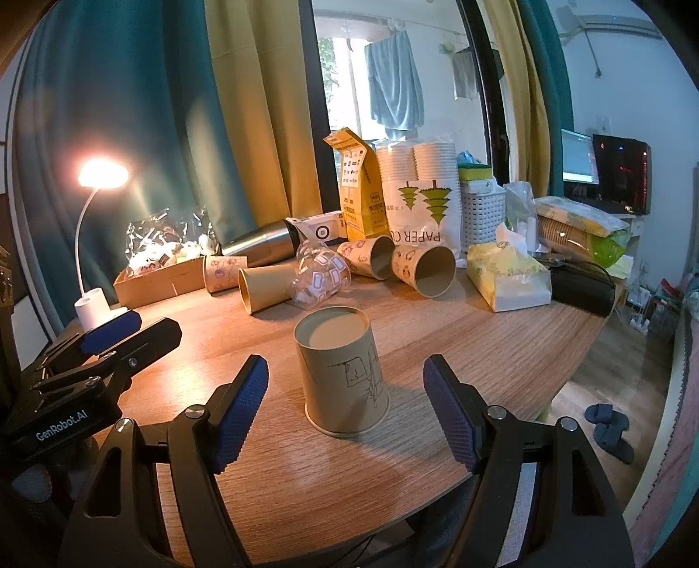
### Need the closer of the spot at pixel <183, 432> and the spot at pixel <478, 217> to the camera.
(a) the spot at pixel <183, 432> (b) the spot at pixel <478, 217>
a

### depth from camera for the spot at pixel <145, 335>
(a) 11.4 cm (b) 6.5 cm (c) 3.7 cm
a

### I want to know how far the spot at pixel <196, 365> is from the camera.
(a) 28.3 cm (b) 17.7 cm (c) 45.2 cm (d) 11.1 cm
a

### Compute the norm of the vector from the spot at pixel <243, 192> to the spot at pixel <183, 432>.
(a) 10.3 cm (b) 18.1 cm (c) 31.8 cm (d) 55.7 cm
d

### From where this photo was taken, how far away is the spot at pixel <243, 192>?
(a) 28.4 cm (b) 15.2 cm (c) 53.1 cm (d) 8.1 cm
c

